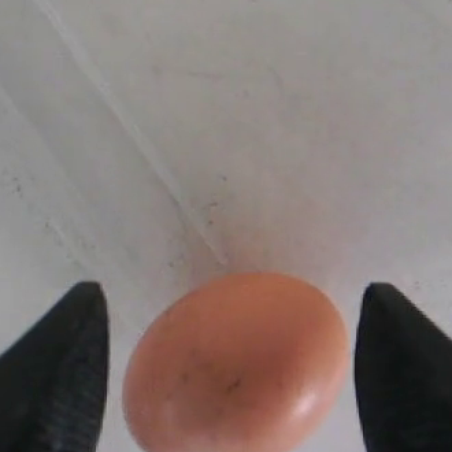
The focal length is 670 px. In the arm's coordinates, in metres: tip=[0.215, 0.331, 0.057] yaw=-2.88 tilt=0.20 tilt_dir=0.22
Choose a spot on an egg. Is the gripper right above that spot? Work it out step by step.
Egg: pixel (237, 371)
Spot straight below the gripper: (276, 211)
Error right in the picture ≈ -0.001 m
Error up in the picture ≈ -0.020 m
Picture right, in the arm's axes = (cos(yaw), sin(yaw)) = (cos(-2.88), sin(-2.88)) = (-0.966, -0.259)
Picture up, in the arm's axes = (-sin(yaw), cos(yaw)) = (0.259, -0.966)
Move = error right × picture right + error up × picture up = -0.001 × (-0.966, -0.259) + (-0.020) × (0.259, -0.966) = (-0.004, 0.020) m
New position = tip + move = (0.215, 0.331) + (-0.004, 0.020) = (0.211, 0.351) m
Length of the move = √((-0.004)² + 0.020²) = 0.02040 m
Lined up (within 0.02 m)? 0.02040 ≥ 0.02, so no
